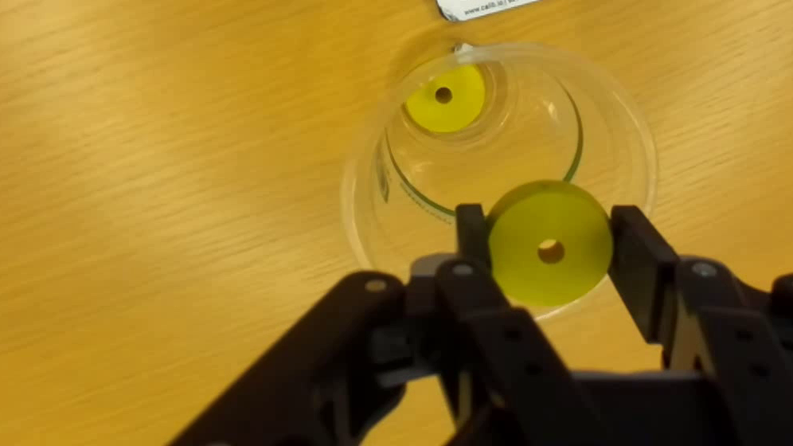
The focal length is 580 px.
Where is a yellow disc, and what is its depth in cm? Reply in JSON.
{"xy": [552, 245], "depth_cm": 16.9}
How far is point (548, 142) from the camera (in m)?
0.289
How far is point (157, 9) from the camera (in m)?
0.240
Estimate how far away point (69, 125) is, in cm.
25.6
